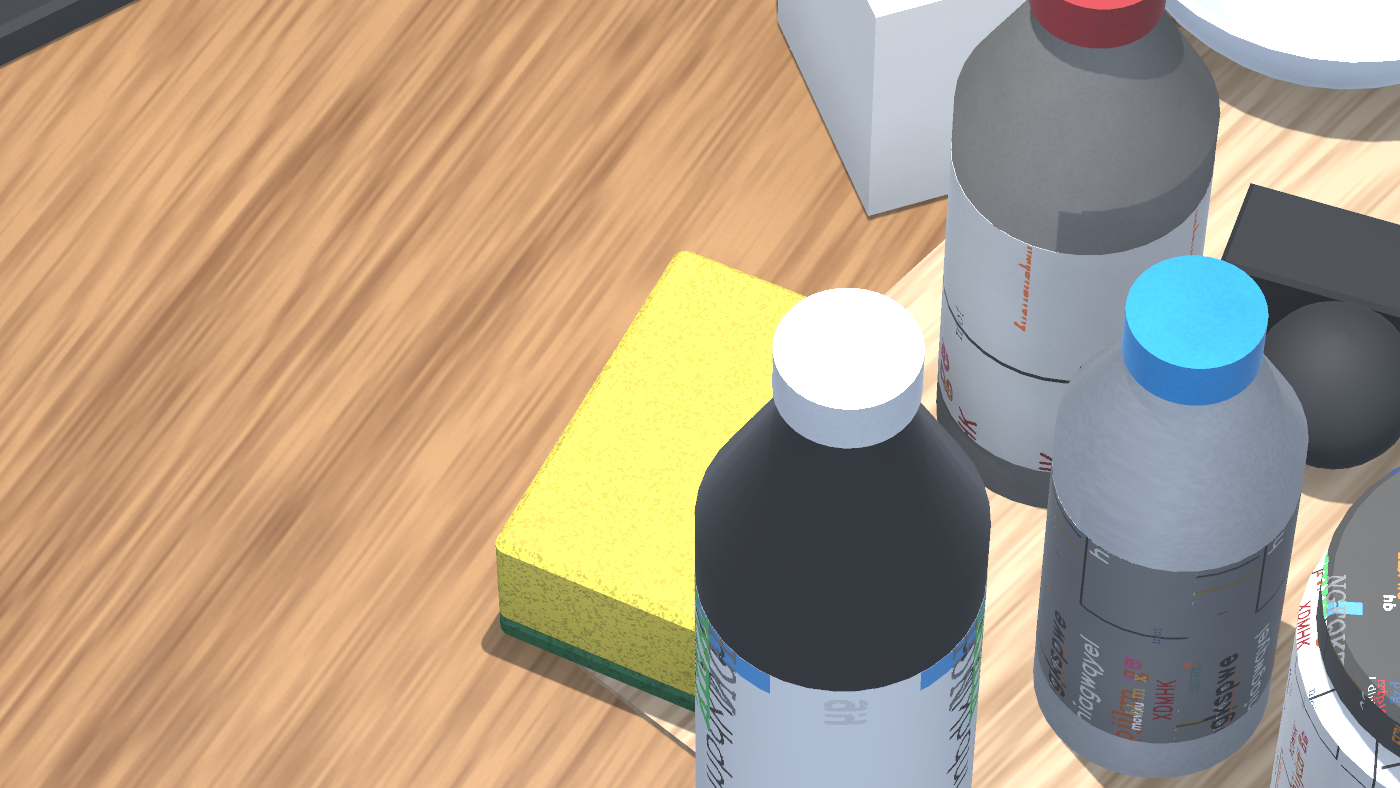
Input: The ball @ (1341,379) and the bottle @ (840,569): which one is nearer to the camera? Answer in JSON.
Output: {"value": "bottle"}
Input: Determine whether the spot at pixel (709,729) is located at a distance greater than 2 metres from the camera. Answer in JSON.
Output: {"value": false}
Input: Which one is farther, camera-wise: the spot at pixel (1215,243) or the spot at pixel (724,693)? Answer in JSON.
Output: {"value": "spot at pixel (1215,243)"}
